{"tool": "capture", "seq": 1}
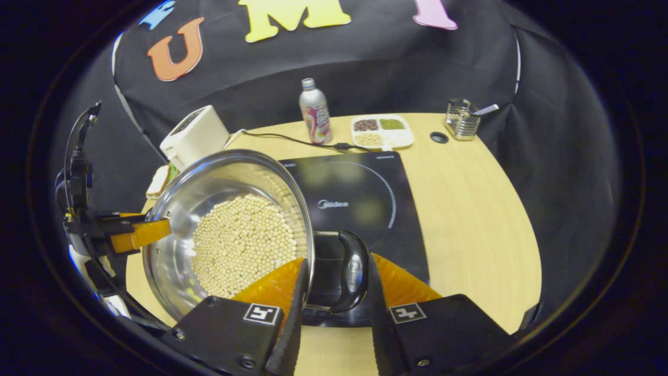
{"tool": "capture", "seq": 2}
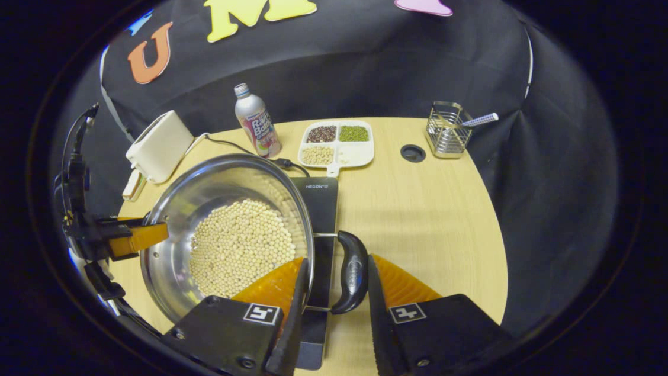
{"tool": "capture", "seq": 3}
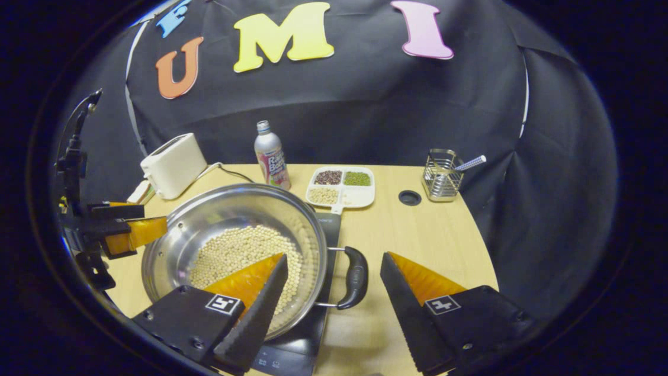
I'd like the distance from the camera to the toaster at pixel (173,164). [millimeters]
That's 439 mm.
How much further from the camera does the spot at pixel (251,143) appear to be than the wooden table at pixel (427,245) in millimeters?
Roughly 383 mm farther from the camera.
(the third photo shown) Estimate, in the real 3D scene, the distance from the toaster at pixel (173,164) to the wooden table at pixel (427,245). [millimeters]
Around 714 mm.
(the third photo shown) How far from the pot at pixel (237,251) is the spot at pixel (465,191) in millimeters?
794 mm or so.
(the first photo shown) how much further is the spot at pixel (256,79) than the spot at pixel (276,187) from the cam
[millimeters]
329 mm more distance.
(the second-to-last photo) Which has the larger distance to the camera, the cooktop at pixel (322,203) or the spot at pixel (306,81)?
The spot at pixel (306,81) is further.
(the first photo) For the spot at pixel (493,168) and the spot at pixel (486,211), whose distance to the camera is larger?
The spot at pixel (493,168) is further away.
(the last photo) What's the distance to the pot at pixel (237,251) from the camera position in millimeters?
Estimated at 251 mm.
